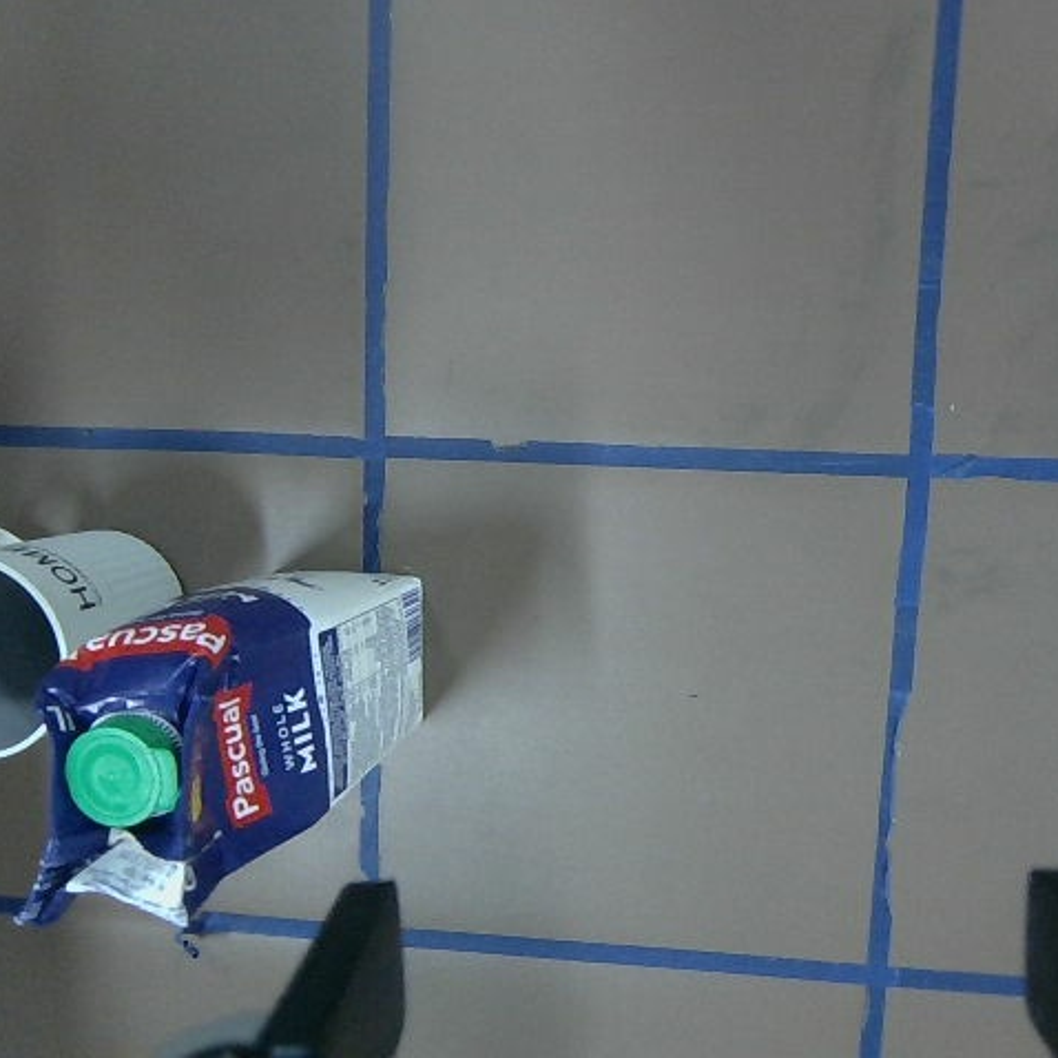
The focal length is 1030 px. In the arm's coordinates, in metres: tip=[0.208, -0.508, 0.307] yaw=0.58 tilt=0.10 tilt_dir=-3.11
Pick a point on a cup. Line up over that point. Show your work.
Cup: at (9, 605)
Going straight down, the gripper lands at: (721, 614)
Gap right in the picture: about -0.322 m
Gap up in the picture: about 0.010 m
Picture right, in the arm's axes = (cos(yaw), sin(yaw)) = (cos(0.58), sin(0.58)) = (0.836, 0.548)
Picture up, in the arm's axes = (-sin(yaw), cos(yaw)) = (-0.548, 0.836)
Move = gap right * picture right + gap up * picture up = -0.322 * (0.836, 0.548) + 0.010 * (-0.548, 0.836) = (-0.275, -0.168) m
New position = tip + move = (0.208, -0.508) + (-0.275, -0.168) = (-0.067, -0.676) m
Distance to move = sqrt((-0.275)^2 + (-0.168)^2) = 0.322 m
Already lined up (within 0.02 m)? 0.322 >= 0.02, so no
